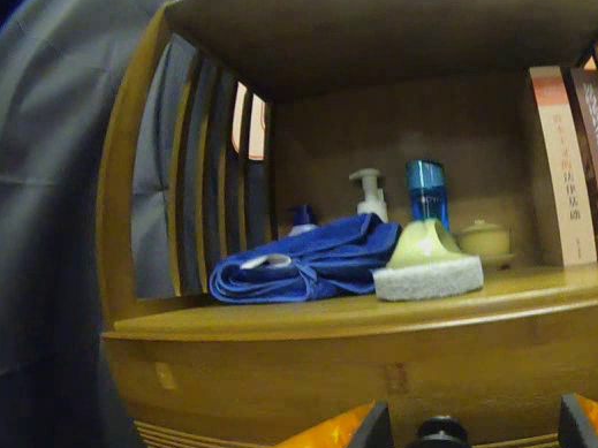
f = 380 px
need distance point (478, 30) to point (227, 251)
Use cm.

52.1 cm.

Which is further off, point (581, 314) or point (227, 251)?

Point (227, 251).

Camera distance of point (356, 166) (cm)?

66.2 cm.

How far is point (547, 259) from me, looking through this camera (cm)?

45.5 cm.

